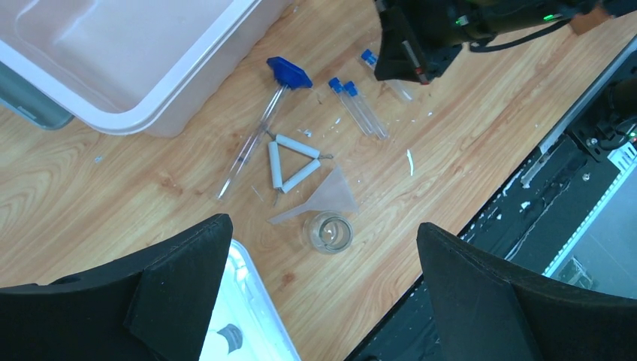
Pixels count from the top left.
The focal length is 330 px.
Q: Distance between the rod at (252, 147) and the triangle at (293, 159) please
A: Around 50 mm.
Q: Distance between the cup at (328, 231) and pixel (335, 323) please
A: Around 136 mm.
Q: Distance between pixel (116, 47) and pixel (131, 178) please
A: Around 149 mm.
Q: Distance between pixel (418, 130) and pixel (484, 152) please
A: Around 100 mm.
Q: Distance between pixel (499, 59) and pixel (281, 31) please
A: Around 307 mm.
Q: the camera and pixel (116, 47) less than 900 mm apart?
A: yes
